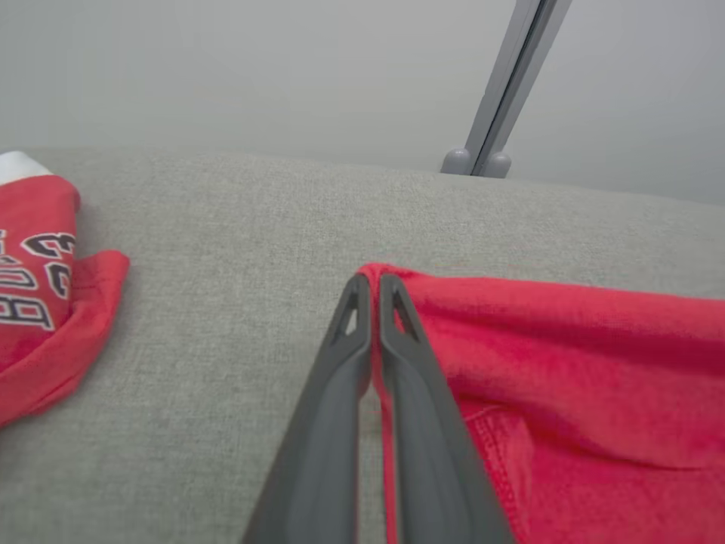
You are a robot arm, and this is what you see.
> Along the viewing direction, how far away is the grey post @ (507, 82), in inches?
Somewhere near 19.0 inches.
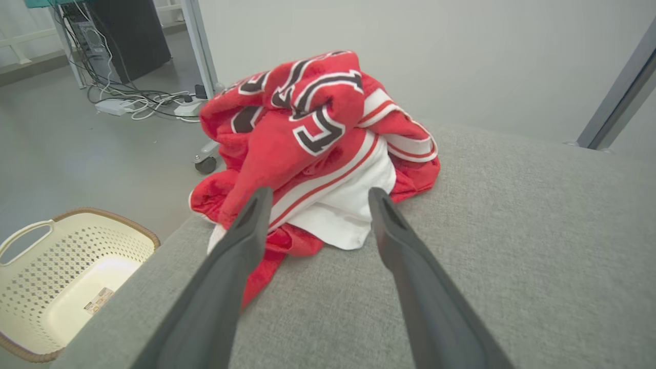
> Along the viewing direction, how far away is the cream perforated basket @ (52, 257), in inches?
Somewhere near 19.1 inches.
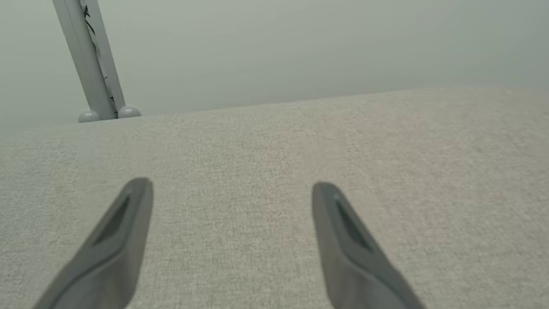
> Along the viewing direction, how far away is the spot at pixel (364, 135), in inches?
Somewhere near 13.4 inches.
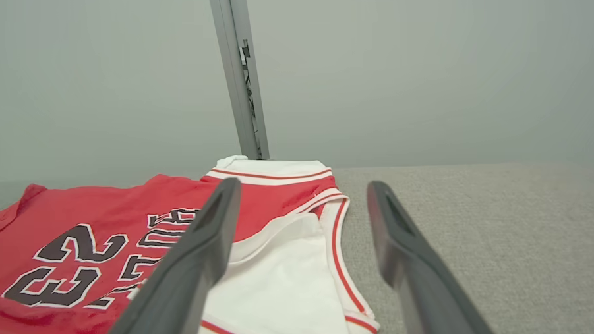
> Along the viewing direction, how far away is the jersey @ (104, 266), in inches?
Somewhere near 10.7 inches.
